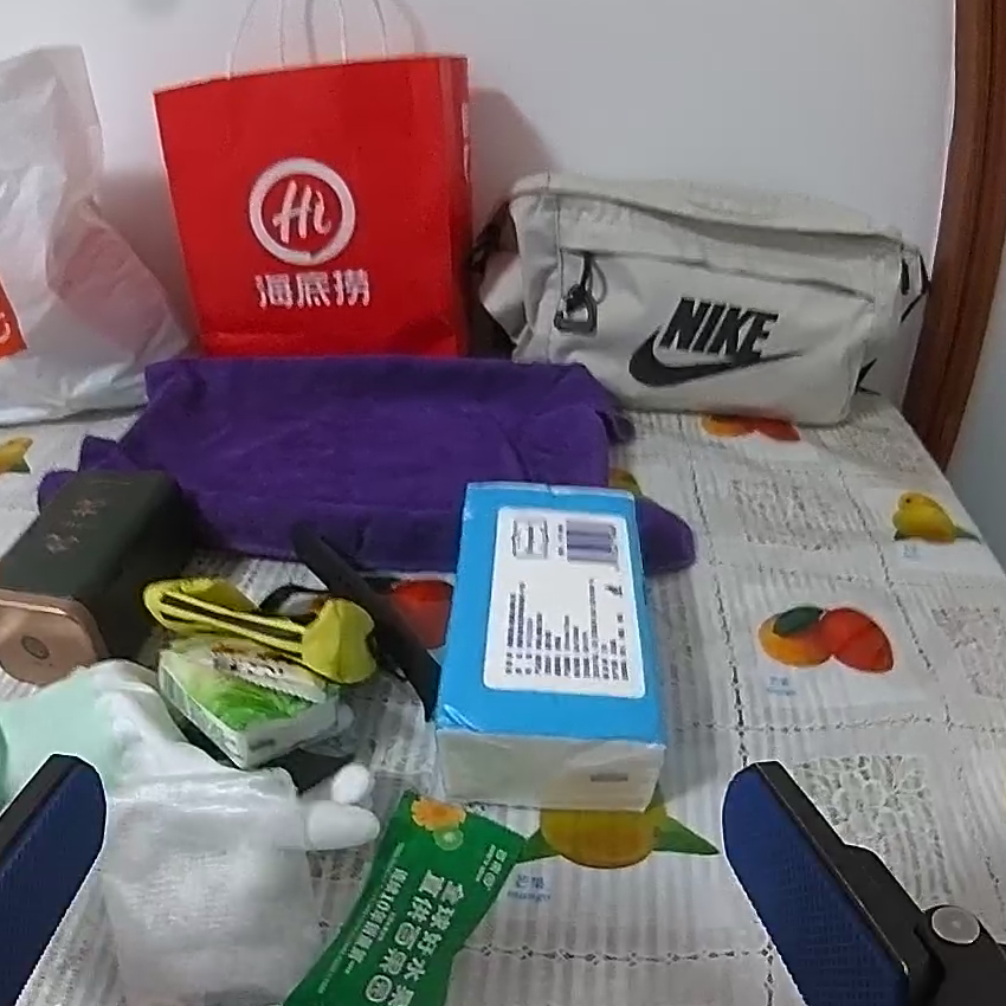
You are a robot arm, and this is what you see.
The blue tissue pack at [548, 713] lies at a distance from the red paper bag at [317, 184] of about 427 mm.
In camera coordinates, the white plastic bag at [42, 313] has a depth of 501 mm.
Weighing the red paper bag at [317, 184] against the blue tissue pack for camera distance, the nearer is the blue tissue pack.
